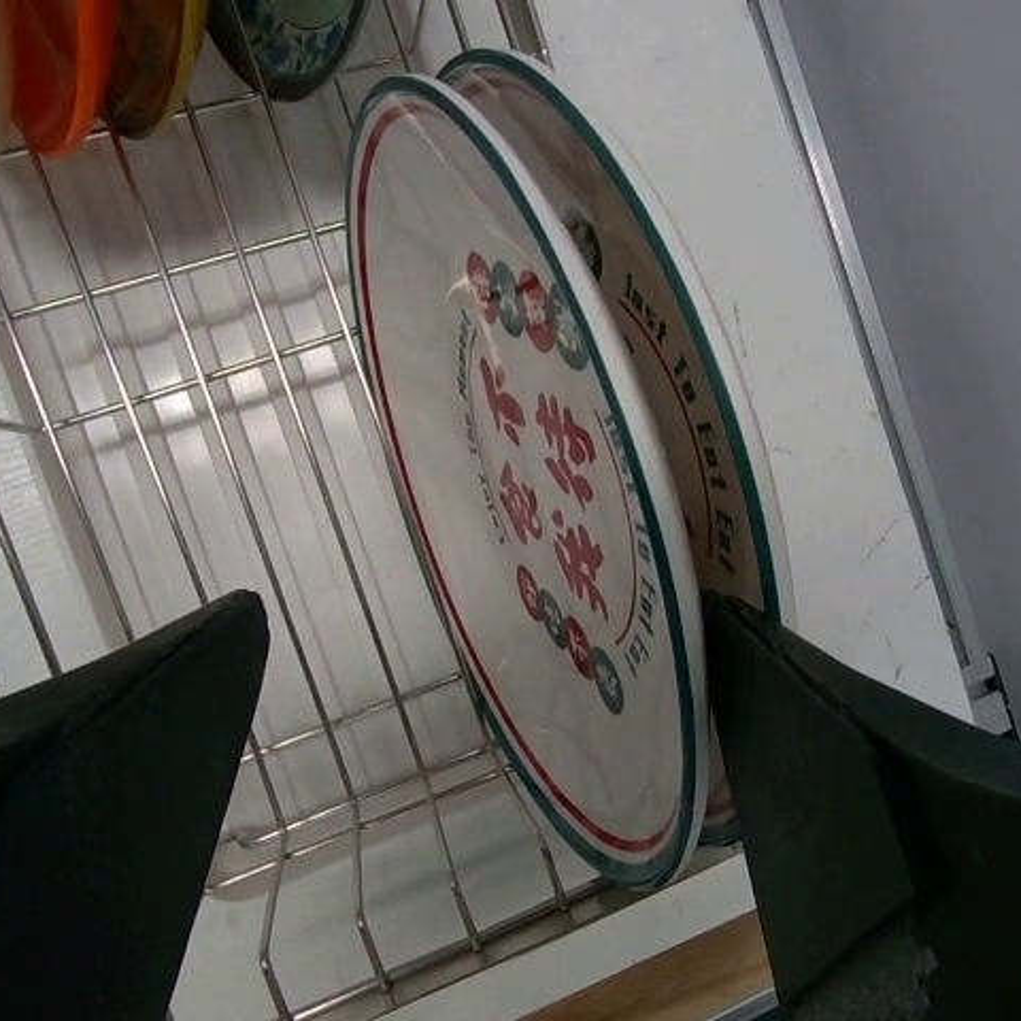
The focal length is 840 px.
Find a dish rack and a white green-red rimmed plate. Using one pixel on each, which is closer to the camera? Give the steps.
Dish rack: pixel (139, 388), depth ≈ 31.3 cm
White green-red rimmed plate: pixel (534, 479), depth ≈ 21.7 cm
Depths: 21.7 < 31.3
Closer: white green-red rimmed plate
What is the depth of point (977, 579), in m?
0.416
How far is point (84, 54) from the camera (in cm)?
19.9
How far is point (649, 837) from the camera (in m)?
0.180
